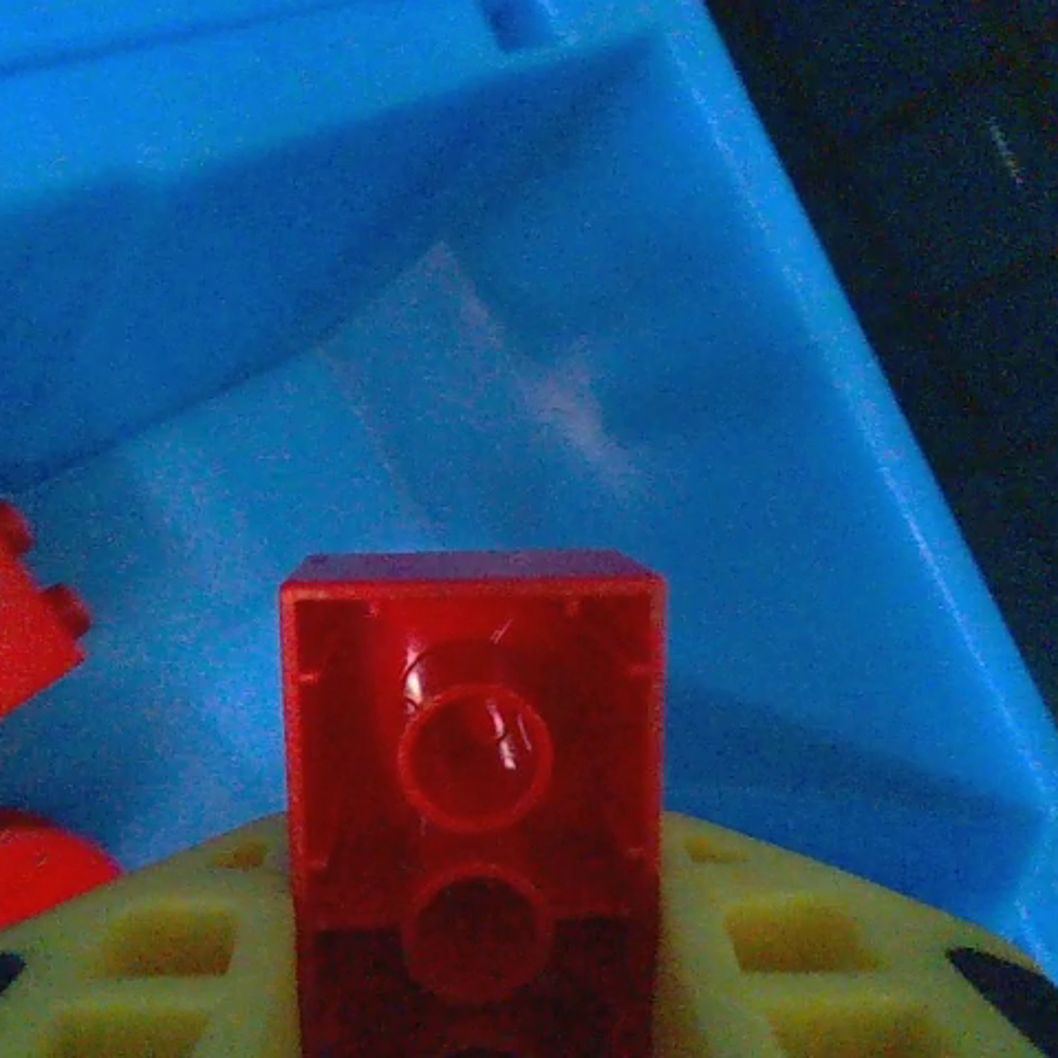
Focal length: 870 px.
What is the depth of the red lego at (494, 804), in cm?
7.3
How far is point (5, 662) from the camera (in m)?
0.125
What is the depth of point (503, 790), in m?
0.073
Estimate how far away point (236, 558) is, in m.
0.179
